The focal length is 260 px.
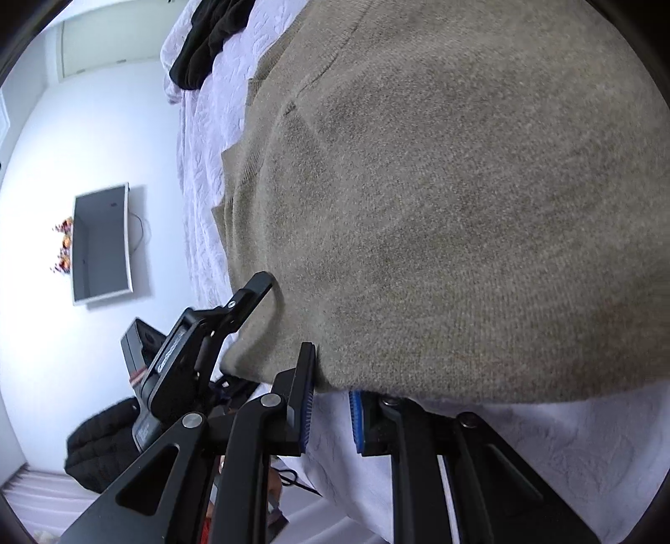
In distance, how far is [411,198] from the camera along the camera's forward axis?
0.281ft

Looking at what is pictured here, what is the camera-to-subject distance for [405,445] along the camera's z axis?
0.060 m

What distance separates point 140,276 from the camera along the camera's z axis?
1183mm

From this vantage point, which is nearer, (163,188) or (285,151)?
(285,151)

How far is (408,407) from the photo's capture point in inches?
3.05

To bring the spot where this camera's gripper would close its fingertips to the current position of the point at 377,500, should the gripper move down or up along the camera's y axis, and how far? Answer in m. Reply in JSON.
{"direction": "down", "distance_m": 0.129}

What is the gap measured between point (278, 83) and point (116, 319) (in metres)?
1.495

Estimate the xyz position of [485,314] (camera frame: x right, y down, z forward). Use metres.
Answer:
(0.048, 0.009, 0.068)

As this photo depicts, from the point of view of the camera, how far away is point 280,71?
0.143 m

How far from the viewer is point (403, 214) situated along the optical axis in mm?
90

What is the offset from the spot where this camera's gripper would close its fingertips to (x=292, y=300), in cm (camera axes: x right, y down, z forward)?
(-2.4, -2.6, 3.2)

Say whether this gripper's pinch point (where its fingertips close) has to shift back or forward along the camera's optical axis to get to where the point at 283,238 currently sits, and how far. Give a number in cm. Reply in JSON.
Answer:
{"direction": "forward", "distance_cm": 3.3}

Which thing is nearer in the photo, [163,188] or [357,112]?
[357,112]

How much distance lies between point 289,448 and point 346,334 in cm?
5.8

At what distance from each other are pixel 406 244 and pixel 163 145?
196.8 cm

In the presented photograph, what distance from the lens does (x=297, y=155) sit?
0.138 m

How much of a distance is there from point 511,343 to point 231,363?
191mm

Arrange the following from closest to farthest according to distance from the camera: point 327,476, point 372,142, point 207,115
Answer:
point 372,142 → point 327,476 → point 207,115

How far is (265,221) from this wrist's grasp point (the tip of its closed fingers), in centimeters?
10.6

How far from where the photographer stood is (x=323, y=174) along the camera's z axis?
126 millimetres

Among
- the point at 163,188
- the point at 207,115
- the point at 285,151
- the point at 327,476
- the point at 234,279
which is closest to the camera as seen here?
the point at 285,151

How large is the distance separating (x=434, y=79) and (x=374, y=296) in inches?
3.58

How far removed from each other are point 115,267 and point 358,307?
1.529m

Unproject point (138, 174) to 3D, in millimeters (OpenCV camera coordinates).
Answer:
(-1242, -715, 1219)

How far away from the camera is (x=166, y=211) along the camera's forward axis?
132.1 cm

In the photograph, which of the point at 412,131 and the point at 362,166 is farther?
the point at 362,166

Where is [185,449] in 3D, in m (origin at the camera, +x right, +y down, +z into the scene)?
(-0.041, 0.048, 0.054)
